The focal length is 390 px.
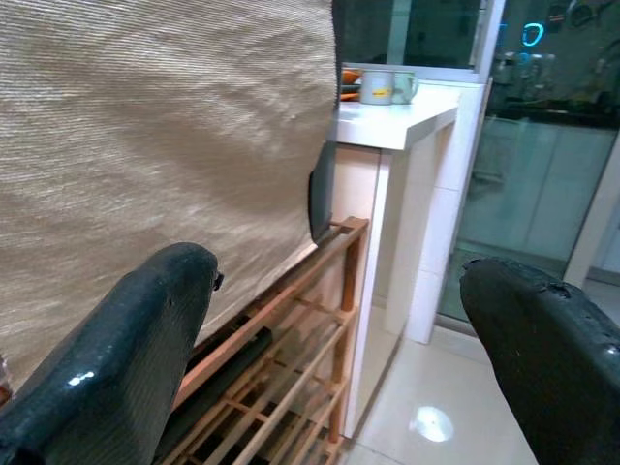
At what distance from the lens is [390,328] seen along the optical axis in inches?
38.19

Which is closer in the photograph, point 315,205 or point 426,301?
point 315,205

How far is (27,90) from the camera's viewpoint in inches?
7.14

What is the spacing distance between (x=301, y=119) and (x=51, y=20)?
234mm

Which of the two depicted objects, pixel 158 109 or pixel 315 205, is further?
pixel 315 205

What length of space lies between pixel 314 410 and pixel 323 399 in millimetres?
30

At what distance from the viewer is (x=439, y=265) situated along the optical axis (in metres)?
1.13

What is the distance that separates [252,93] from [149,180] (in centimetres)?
11.4

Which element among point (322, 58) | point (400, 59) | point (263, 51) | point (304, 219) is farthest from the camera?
point (400, 59)

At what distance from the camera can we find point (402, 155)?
0.70m

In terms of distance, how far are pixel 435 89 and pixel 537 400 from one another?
1026 millimetres

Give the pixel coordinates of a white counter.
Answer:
[407,121]

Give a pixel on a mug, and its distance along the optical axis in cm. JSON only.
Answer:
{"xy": [387, 86], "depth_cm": 92.5}

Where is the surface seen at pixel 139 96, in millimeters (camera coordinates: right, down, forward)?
(-101, -77, 228)

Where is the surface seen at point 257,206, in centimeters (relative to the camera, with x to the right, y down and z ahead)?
(-5.2, -2.0, 37.0)

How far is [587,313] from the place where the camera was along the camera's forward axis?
66mm

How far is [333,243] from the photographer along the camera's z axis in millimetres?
585

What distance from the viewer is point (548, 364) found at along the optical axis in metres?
0.07

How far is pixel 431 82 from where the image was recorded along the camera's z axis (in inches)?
38.87
